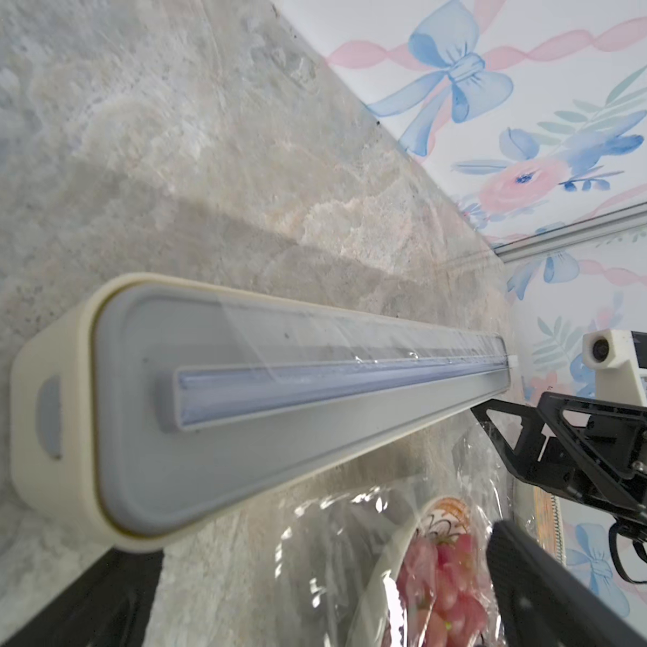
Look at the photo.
What's the approach-axis offset to the plastic wrap at x=379, y=571 from the fingertips? (Unit: mm)
Answer:
50 mm
wrist camera vertical offset from the gripper axis to the plastic wrap at x=379, y=571
(Unit: mm)
Answer:
down by 97 mm
Lateral offset, tool tip to the plastic wrap at x=379, y=571? (Unit: mm)
Answer:
right by 27 mm
